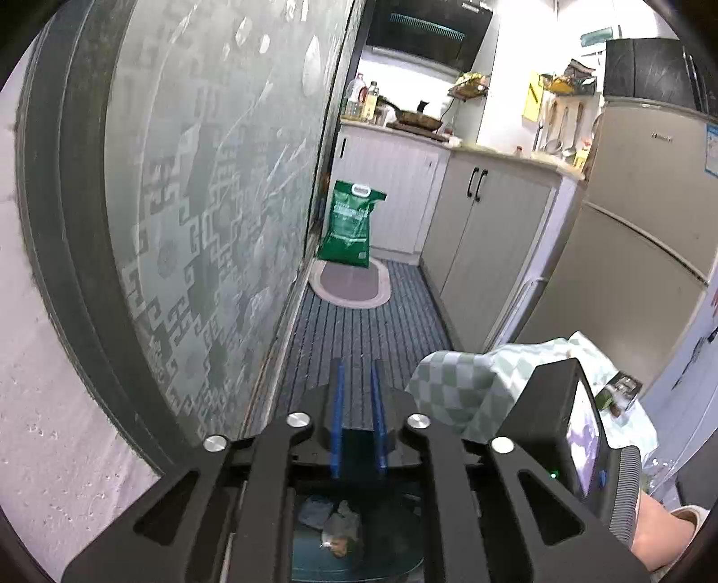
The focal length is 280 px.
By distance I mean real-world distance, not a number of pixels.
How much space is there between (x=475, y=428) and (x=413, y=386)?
13.4 cm

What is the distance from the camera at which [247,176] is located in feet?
0.981

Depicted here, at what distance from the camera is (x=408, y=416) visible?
8.8 cm

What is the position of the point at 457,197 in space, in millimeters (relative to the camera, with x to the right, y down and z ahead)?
(452, -446, 1118)

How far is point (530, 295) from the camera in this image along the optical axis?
2.180 feet

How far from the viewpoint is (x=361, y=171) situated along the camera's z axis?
4.301 feet

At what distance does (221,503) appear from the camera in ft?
0.152

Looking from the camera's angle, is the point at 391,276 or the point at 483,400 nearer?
the point at 483,400

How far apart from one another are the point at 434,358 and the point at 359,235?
1067mm

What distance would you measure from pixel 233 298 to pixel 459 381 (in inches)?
12.16

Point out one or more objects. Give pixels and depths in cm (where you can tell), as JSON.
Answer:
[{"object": "fridge", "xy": [642, 251]}, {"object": "green bag", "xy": [350, 224], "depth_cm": 134.7}, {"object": "oval rug", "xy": [350, 283], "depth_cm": 125.9}, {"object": "frosted patterned glass door", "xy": [216, 180]}, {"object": "striped mat", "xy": [359, 332], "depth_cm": 98.5}]

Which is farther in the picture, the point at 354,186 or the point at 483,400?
the point at 354,186

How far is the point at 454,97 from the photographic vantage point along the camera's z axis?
137.2cm

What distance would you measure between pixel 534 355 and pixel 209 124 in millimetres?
434

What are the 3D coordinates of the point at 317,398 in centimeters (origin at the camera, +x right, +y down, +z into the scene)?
(-1.4, 3.6, 9.4)

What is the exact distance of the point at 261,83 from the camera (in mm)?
235

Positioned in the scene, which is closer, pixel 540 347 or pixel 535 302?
pixel 540 347

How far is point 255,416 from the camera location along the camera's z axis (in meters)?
0.510
